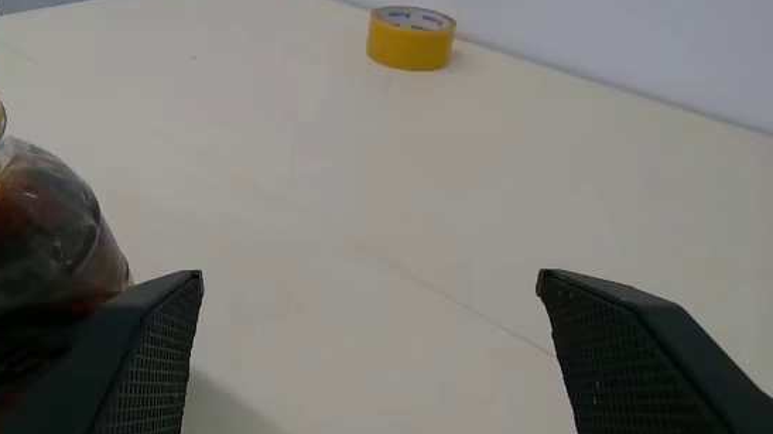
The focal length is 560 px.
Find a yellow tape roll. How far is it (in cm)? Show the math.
Position in the image: (410, 37)
Endpoints: (370, 33), (451, 43)
Apparent span = √((451 − 370)² + (43 − 33)²) = 82 px
True span ≈ 7.8 cm
Distance = focal length × true span / apparent span = 560 × 7.8 / 82 = 53.3 cm
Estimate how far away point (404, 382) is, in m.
0.249
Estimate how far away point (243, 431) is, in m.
0.224
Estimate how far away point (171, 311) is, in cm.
8.6
